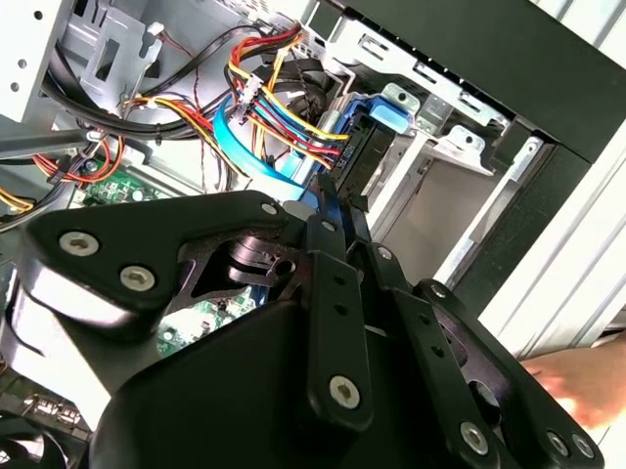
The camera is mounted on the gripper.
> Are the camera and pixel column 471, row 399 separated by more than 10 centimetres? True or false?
false
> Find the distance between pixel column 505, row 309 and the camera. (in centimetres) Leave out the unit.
38.1
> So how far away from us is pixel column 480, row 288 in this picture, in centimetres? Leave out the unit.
17.6
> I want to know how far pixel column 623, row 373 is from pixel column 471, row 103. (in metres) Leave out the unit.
0.357
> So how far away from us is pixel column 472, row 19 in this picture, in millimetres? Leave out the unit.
145
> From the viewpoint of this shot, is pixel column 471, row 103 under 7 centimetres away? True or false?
false
